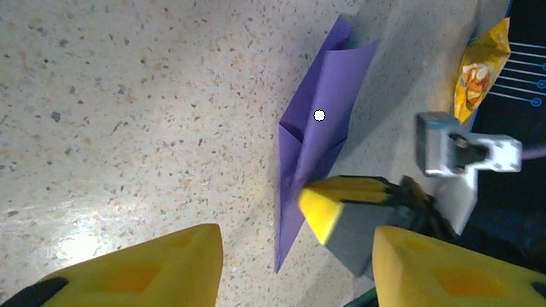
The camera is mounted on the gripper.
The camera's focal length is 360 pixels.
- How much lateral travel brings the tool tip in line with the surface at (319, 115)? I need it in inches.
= 0.6 right
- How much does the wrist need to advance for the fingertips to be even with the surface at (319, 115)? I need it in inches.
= 5.7
